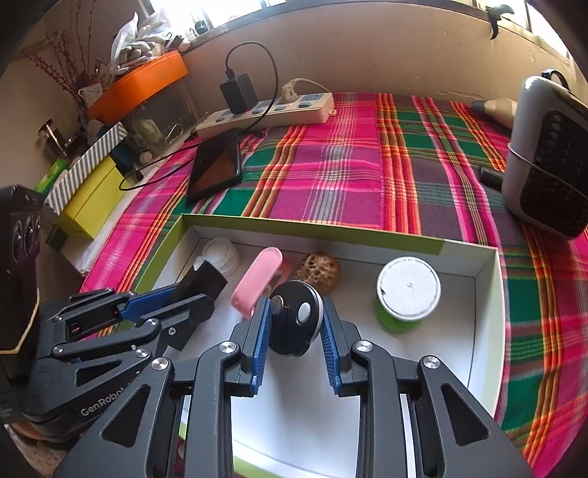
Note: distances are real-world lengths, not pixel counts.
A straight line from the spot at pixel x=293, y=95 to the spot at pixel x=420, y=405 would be 39.2 centimetres long.
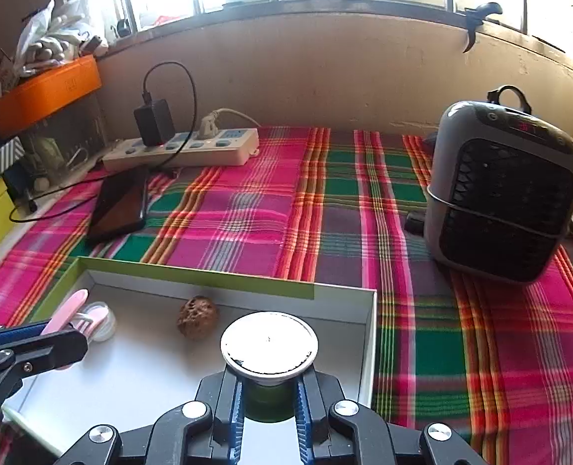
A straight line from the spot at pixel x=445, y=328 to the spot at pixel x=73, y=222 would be 42.7 centimetres long.
